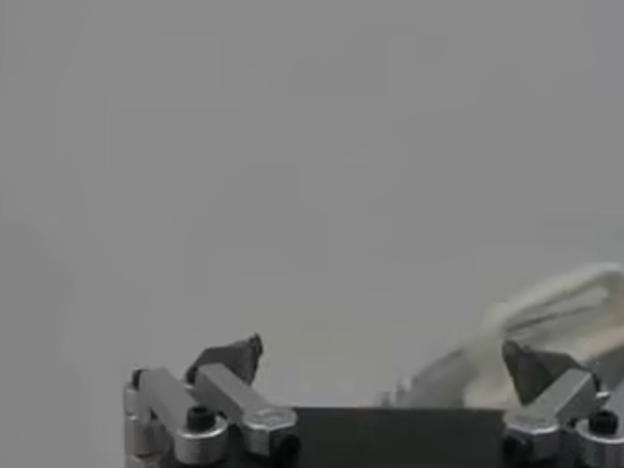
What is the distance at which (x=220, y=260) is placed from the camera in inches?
28.39

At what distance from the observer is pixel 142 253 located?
2.337 ft

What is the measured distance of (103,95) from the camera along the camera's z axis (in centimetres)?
69.1

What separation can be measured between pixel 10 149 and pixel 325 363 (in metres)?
0.429

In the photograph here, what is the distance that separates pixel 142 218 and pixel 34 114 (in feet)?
0.528

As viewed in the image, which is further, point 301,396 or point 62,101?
point 301,396

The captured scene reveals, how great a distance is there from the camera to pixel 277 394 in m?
0.745

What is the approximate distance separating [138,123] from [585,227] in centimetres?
55.7

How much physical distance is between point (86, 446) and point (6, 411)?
0.095 m

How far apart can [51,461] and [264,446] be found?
2.194 feet

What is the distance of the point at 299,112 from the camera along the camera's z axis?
711 millimetres

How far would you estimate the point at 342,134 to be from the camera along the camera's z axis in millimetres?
718

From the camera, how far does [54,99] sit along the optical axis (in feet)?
2.255

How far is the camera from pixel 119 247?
2.328 ft

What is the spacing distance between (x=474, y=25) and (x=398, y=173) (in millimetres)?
205

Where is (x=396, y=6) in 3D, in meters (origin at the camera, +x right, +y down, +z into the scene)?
(0.101, -0.271, 0.710)

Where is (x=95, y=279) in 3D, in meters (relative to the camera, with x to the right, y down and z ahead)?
(-0.241, 0.050, 0.711)

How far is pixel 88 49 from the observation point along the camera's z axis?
68.5cm

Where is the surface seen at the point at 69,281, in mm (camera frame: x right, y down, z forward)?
(-269, 52, 709)
